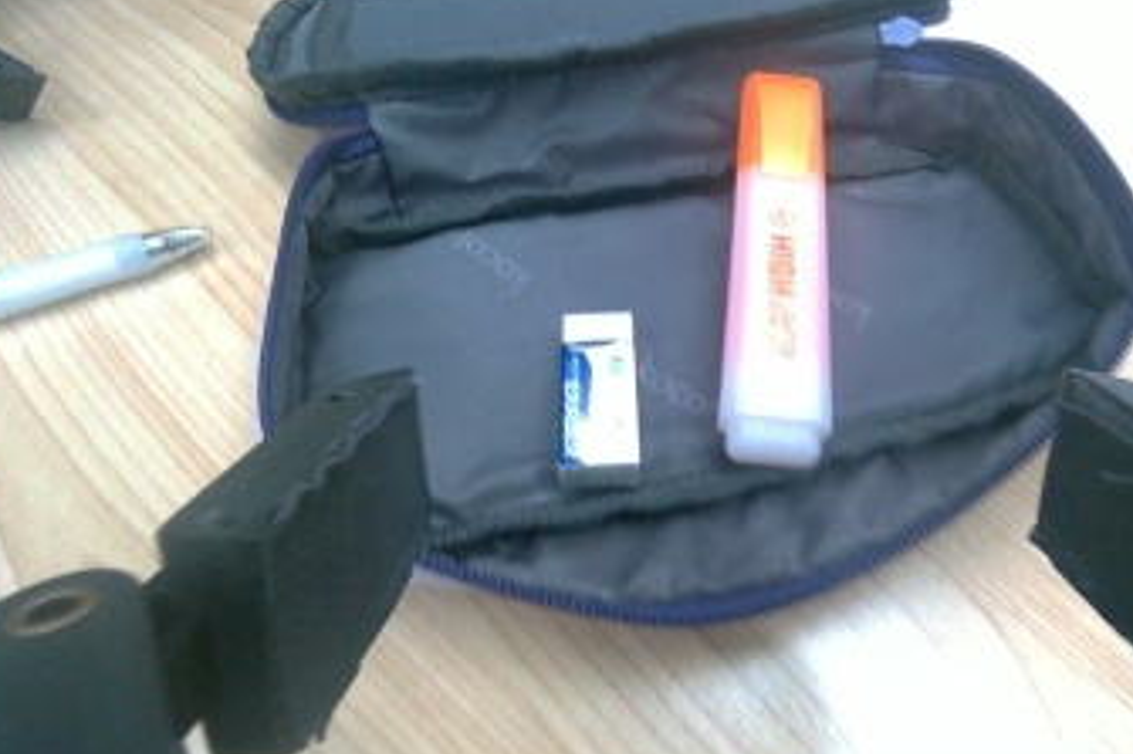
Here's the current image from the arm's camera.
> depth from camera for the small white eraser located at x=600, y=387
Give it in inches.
6.7 inches
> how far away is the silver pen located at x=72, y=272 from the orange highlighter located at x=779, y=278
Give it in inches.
7.4 inches
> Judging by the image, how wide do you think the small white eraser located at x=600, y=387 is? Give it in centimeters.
1.7 centimeters
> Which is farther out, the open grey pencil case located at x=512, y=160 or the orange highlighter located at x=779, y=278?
the open grey pencil case
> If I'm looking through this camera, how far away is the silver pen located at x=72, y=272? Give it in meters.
0.195 meters
